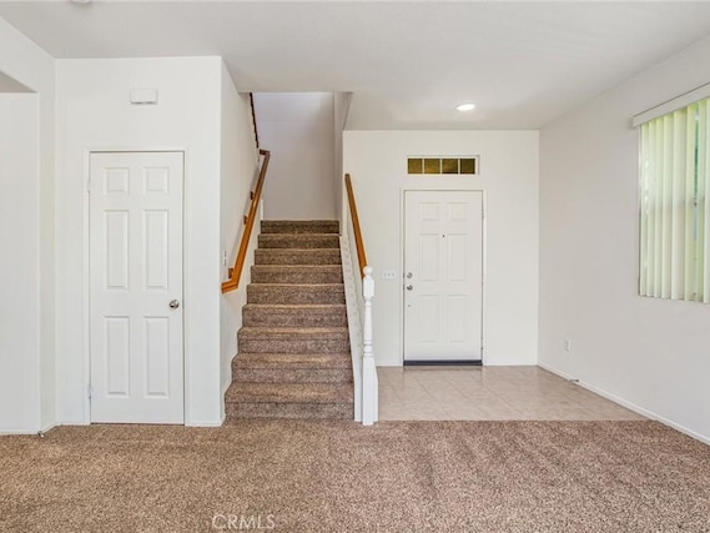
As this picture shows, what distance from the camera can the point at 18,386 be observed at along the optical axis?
273cm

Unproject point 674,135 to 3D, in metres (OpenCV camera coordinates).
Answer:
(2.31, -0.95, 3.03)

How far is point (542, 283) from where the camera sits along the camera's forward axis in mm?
4833

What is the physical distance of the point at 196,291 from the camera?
294cm

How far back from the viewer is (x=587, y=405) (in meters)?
3.54

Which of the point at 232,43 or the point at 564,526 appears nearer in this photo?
the point at 564,526

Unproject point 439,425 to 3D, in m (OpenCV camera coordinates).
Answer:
(0.63, 1.18, 3.04)

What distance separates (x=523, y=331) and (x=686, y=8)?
338 cm

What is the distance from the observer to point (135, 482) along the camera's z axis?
7.25 feet

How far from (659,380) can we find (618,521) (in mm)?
1624

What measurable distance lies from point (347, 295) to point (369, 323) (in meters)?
0.79

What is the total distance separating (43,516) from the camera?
192cm

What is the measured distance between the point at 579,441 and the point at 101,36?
13.8ft

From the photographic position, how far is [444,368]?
469cm

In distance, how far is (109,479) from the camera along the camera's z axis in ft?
7.31

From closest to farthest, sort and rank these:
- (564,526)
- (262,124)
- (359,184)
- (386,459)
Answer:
(564,526)
(386,459)
(359,184)
(262,124)

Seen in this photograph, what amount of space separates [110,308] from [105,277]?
238 mm

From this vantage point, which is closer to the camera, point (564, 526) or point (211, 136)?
point (564, 526)

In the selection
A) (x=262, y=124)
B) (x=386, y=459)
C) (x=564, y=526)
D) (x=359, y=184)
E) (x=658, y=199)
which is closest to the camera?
(x=564, y=526)

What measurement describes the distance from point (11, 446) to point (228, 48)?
3.06 m

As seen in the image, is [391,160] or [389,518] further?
[391,160]

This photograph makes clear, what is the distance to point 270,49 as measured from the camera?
279 centimetres

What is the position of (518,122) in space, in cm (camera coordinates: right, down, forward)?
(181, -159, 456)
